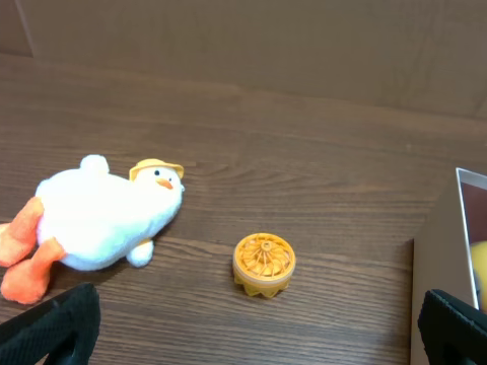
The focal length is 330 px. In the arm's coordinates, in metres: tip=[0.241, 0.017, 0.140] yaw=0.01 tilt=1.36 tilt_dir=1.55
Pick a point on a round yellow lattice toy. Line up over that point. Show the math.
Round yellow lattice toy: at (264, 253)
Where the gripper would land: below the image
Gap right in the image ≈ 0.020 m
Gap up in the image ≈ 0.125 m
Image right, in the arm's axes = (cos(yaw), sin(yaw)) = (cos(0.01), sin(0.01)) = (1.000, 0.010)
Image up, in the arm's axes = (-sin(yaw), cos(yaw)) = (-0.010, 1.000)
Move = gap right × image right + gap up × image up = 0.020 × (1.000, 0.010) + 0.125 × (-0.010, 1.000) = (0.019, 0.125) m
New position = tip + move = (0.241, 0.017) + (0.019, 0.125) = (0.260, 0.142) m
Distance to move = √(0.019² + 0.125²) = 0.126 m
Lined up before the move (within 0.02 m)? 0.126 ≥ 0.02, so no
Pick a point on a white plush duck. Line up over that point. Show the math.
White plush duck: at (94, 216)
Where the gripper would land: below the image
Gap right in the image ≈ -0.108 m
Gap up in the image ≈ 0.115 m
Image right, in the arm's axes = (cos(yaw), sin(yaw)) = (cos(0.01), sin(0.01)) = (1.000, 0.010)
Image up, in the arm's axes = (-sin(yaw), cos(yaw)) = (-0.010, 1.000)
Move = gap right × image right + gap up × image up = -0.108 × (1.000, 0.010) + 0.115 × (-0.010, 1.000) = (-0.109, 0.114) m
New position = tip + move = (0.241, 0.017) + (-0.109, 0.114) = (0.132, 0.131) m
Distance to move = √((-0.109)² + 0.114²) = 0.158 m
Lined up before the move (within 0.02 m)? 0.158 ≥ 0.02, so no
